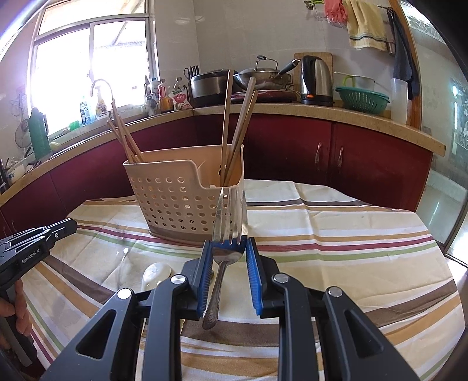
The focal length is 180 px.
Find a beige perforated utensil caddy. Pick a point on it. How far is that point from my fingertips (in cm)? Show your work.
Where the fingertips would meet: at (229, 250), depth ≈ 12.9 cm
Beige perforated utensil caddy: at (176, 184), depth ≈ 23.6 cm
Forward = object depth - fingertip depth = 23.6 - 12.9 = 10.7 cm
Right of the fingertips ≈ -7.2 cm
Down from the fingertips ≈ -5.9 cm
Total distance = √(forward² + right² + down²) = √(10.7² + (-7.2)² + (-5.9)²) = 14.2 cm
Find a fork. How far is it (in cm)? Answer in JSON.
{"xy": [225, 257], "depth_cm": 12.3}
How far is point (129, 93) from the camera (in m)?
1.10
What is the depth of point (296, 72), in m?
0.84
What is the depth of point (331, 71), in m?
0.71
